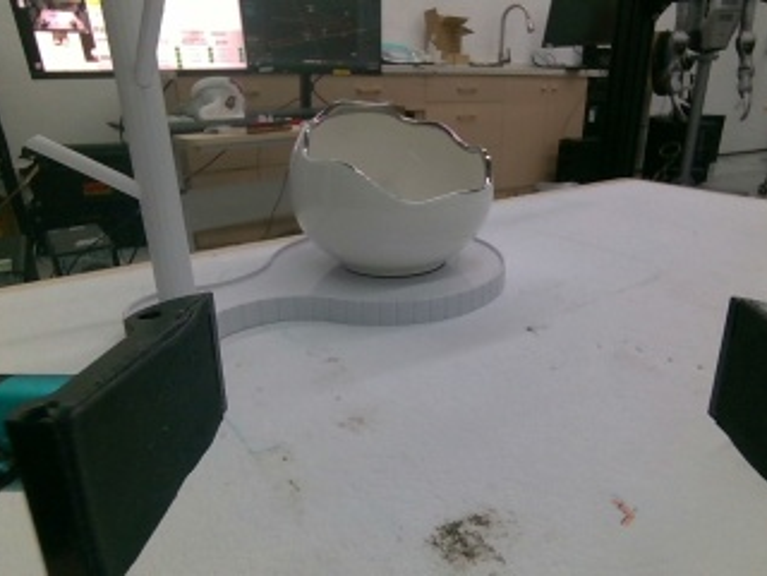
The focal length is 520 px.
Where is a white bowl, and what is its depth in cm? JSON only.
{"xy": [377, 219], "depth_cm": 30.2}
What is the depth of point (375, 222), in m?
0.302
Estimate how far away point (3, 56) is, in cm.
210.2
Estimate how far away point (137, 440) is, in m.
0.067
